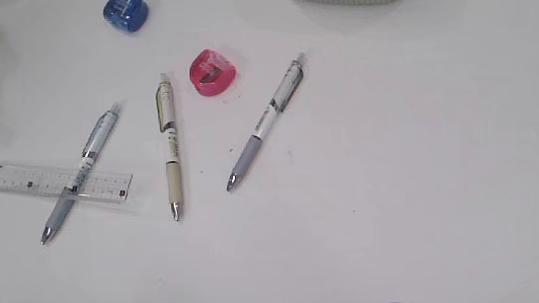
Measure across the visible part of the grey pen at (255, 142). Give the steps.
Real size ≈ 14.8 cm
Endpoints: (229, 190), (304, 57)
Size in the image = √((304 − 229)² + (190 − 57)²) = 153 px
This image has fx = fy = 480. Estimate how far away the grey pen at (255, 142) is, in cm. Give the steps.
Distance = focal length × real size ÷ size in the image = 480 × 14.8 ÷ 153 = 46.4 cm
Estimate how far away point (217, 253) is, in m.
0.43
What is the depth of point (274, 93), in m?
0.46
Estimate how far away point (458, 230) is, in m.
0.40
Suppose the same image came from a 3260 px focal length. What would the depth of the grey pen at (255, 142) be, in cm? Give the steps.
Distance = focal length × real size ÷ size in the image = 3260 × 14.8 ÷ 153 = 315.3 cm
